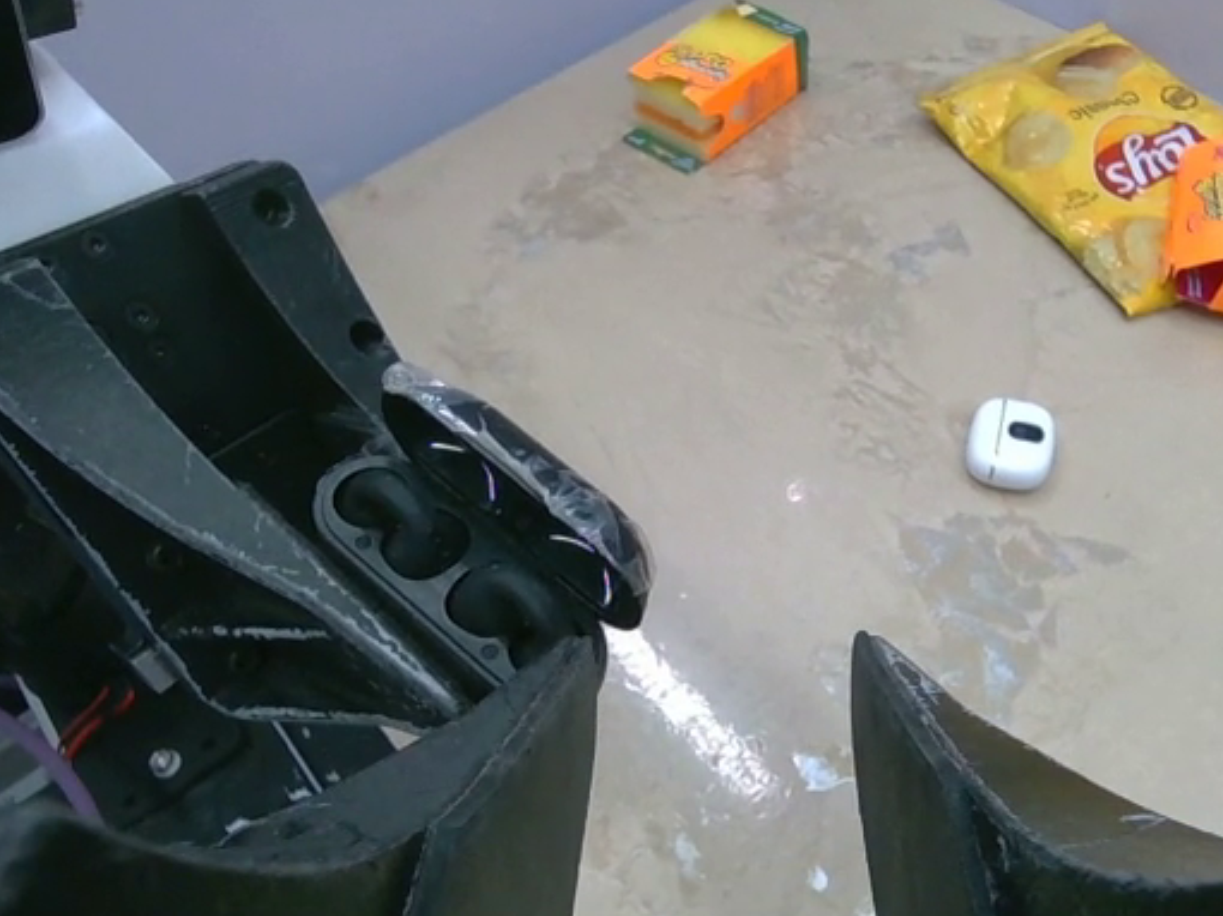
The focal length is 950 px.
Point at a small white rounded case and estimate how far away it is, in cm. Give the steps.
Pixel: (1010, 444)
Edge pixels: (966, 437), (1056, 452)
Apparent span = sqrt((1056 - 966)^2 + (452 - 437)^2) = 91 px
Real span ≈ 4.7 cm
Depth = focal length * real span / apparent span = 950 * 4.7 / 91 = 49.1 cm
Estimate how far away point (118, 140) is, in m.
0.199
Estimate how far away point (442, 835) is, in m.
0.072
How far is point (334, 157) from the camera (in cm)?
69.6
